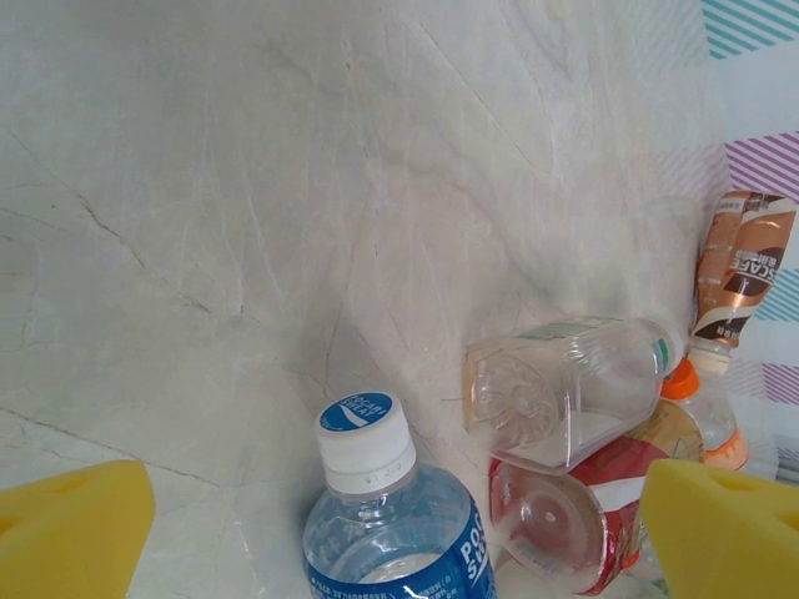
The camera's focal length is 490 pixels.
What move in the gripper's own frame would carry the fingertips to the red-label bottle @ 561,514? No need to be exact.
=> Right: 8 cm, then down: 12 cm, then forward: 10 cm
